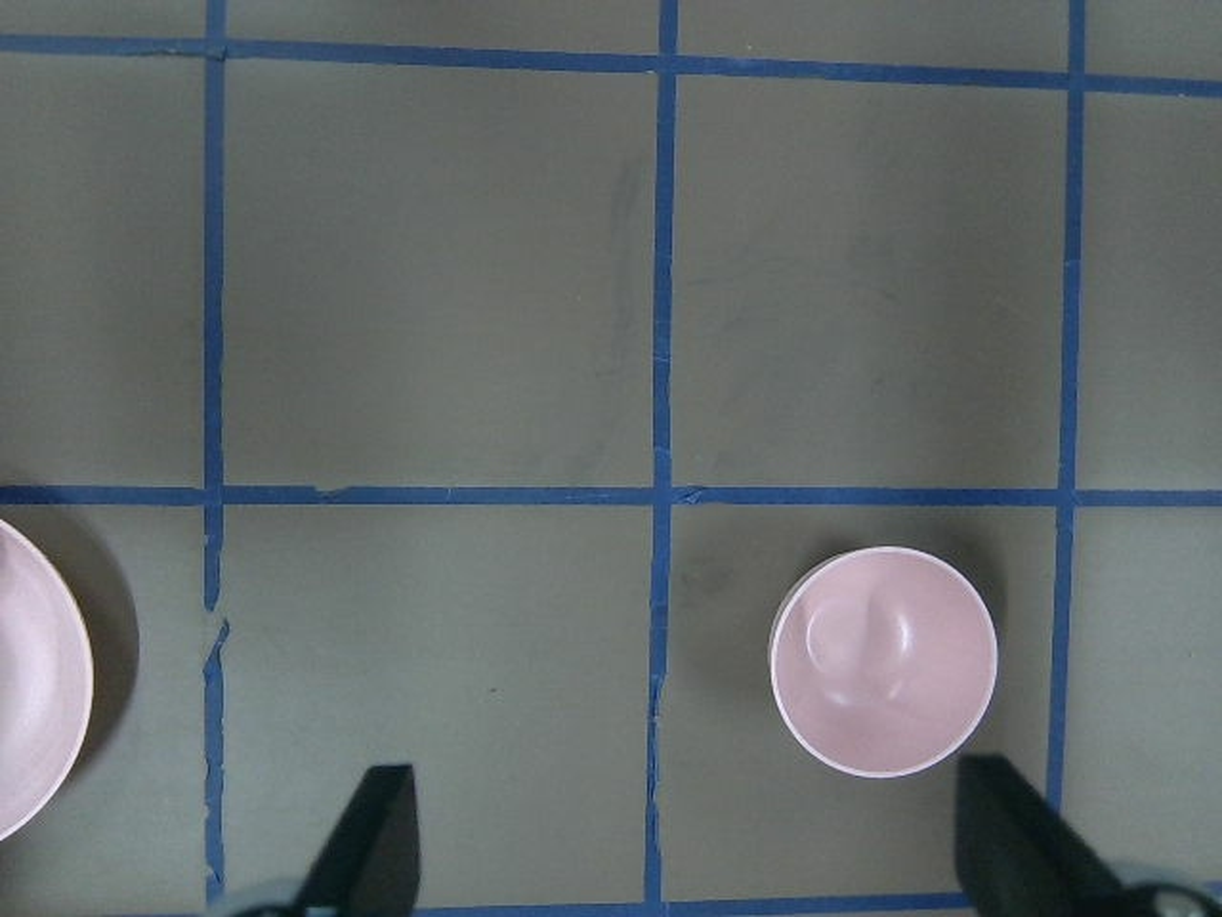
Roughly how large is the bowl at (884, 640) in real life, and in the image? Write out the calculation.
Real size ≈ 12.1 cm
Opposite edges: (884, 547), (884, 776)
Size in pixels = 776 - 547 = 229 px
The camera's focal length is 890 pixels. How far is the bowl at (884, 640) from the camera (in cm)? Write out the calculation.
Distance = focal length × real size / size in pixels = 890 × 12.1 / 229 = 47.0 cm
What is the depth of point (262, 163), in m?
0.470
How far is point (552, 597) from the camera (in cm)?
49.2
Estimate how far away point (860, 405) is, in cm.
49.9
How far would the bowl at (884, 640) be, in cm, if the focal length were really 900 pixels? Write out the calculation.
Distance = focal length × real size / size in pixels = 900 × 12.1 / 229 = 47.6 cm
